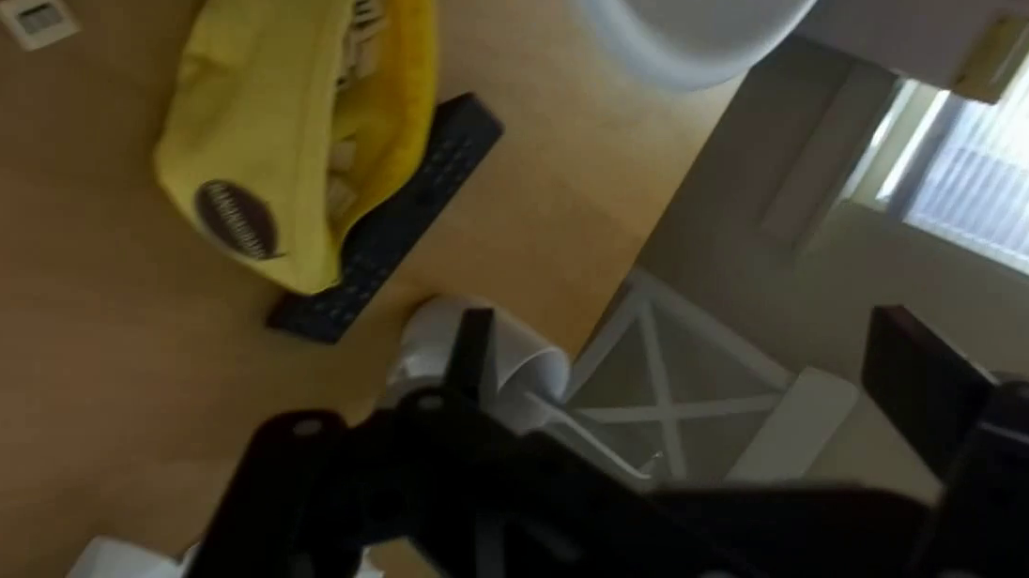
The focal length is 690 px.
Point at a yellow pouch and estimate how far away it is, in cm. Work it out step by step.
Position in the image: (259, 118)
Opposite edges: (189, 34), (428, 133)
Apparent size = √((428 - 189)² + (133 - 34)²) = 259 px
Physical size ≈ 11.6 cm
Distance = focal length × physical size / apparent size = 690 × 11.6 / 259 = 30.9 cm
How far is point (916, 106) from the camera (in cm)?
150.4
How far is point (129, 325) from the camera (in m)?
0.328
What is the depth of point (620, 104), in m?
0.543
